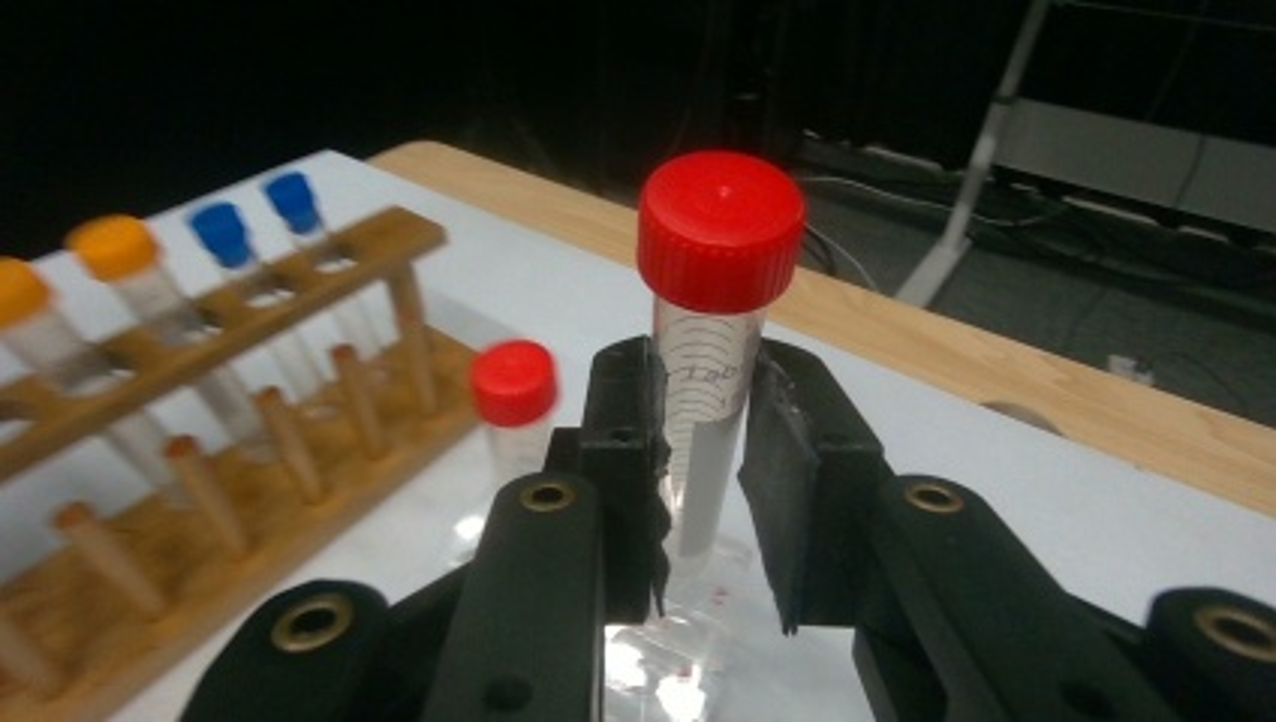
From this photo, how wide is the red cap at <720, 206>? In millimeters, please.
17
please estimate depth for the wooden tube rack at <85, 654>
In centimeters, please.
21.2
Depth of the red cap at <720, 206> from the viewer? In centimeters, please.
6.7
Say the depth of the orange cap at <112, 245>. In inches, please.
7.8
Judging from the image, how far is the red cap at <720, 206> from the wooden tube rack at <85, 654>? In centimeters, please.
26.3
